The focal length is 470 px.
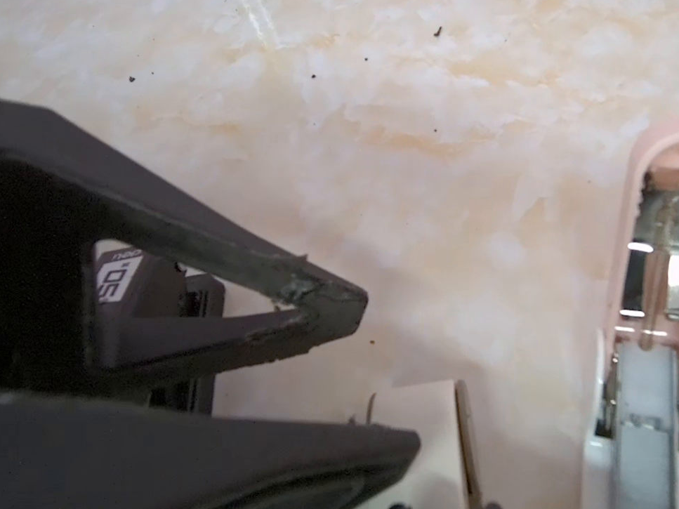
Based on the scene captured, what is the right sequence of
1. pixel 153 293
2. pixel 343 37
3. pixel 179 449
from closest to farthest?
pixel 179 449 → pixel 153 293 → pixel 343 37

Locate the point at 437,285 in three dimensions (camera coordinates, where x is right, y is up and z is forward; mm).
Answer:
(37, -11, 169)

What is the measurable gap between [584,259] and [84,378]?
0.149 meters

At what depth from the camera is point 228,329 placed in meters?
0.128

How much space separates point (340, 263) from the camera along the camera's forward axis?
0.188 metres

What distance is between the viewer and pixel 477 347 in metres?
0.152

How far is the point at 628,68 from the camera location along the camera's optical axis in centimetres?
19.4

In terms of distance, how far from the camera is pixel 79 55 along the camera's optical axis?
33.8cm

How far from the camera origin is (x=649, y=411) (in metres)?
0.108

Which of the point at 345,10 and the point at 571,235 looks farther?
the point at 345,10

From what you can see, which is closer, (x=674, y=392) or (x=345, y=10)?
(x=674, y=392)

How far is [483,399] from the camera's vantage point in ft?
0.468

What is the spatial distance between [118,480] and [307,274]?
2.39 inches

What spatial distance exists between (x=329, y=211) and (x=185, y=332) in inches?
3.56

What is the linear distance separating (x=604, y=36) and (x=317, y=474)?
0.229 meters

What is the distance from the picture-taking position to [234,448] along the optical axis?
0.072 metres

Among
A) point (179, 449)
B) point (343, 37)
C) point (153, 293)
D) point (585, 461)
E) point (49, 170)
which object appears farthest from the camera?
point (343, 37)

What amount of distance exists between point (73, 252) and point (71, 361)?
29 millimetres

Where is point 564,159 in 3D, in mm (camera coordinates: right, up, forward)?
(93, 37, 180)

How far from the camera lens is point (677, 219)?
9.4 cm

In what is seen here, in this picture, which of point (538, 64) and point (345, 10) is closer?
point (538, 64)

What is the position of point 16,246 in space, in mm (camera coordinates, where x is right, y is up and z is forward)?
(-56, 1, 100)

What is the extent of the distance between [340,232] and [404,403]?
8.7cm
